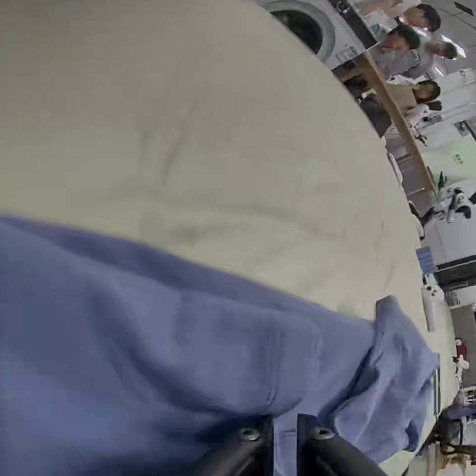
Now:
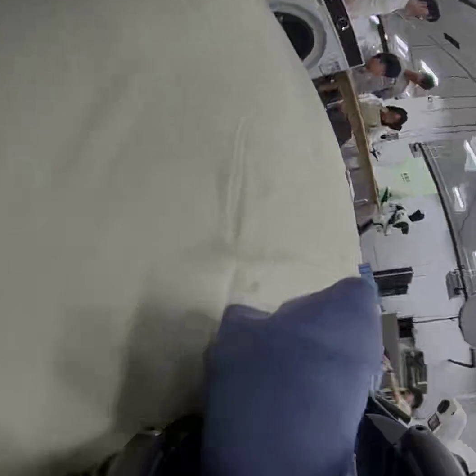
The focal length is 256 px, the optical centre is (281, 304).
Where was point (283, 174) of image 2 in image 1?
[259, 135]
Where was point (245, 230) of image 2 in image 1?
[178, 179]
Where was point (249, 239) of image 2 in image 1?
[184, 188]
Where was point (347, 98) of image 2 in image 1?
[375, 84]
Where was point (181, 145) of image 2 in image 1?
[93, 117]
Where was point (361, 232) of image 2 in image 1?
[424, 223]
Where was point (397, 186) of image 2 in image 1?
[452, 169]
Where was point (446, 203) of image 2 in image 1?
out of view
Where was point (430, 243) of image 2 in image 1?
out of view
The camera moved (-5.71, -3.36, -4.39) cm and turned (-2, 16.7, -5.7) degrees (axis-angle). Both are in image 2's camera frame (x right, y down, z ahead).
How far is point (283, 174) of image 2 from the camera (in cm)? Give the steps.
Same point in image 1: (259, 135)
Lens distortion: too large to triangulate
Depth by eye ≈ 21.2 cm
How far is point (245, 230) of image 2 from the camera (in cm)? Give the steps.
Same point in image 1: (178, 179)
Lens distortion: too large to triangulate
Depth by eye ≈ 13.8 cm
